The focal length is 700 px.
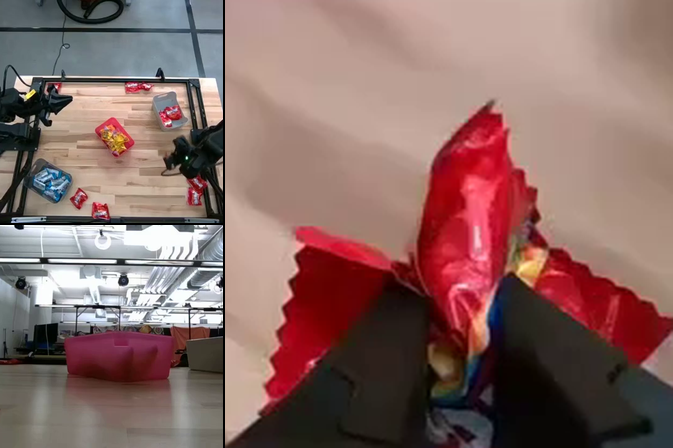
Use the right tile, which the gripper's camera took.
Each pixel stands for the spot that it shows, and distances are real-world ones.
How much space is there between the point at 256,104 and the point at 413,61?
0.06 m

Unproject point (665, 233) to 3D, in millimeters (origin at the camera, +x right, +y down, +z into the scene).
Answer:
(63, 2, 211)

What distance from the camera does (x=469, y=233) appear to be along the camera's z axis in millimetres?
91

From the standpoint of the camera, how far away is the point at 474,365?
9.0 centimetres

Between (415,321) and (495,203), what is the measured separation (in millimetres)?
19

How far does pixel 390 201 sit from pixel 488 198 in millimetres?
146

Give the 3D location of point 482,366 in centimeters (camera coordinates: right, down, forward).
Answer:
(0.4, 1.8, 9.1)

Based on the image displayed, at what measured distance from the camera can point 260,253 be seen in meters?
0.26

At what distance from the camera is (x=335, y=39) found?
23.3cm

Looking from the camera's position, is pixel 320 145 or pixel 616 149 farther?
pixel 320 145

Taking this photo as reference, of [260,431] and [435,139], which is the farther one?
[435,139]

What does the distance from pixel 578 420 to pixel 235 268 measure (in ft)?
0.71

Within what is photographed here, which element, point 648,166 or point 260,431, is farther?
point 648,166

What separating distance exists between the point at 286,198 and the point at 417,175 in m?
0.05

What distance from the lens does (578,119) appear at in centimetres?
21.3

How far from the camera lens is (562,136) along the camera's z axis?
0.22 metres

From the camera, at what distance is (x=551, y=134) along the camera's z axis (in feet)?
0.71

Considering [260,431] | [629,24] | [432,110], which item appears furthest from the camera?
[432,110]

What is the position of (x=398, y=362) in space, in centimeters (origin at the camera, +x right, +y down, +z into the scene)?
(-0.6, 1.5, 7.5)

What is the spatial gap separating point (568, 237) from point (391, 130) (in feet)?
0.22

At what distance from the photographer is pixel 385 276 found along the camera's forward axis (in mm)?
104

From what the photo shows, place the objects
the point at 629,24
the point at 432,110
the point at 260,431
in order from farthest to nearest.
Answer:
the point at 432,110, the point at 629,24, the point at 260,431

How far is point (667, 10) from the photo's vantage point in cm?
20.0
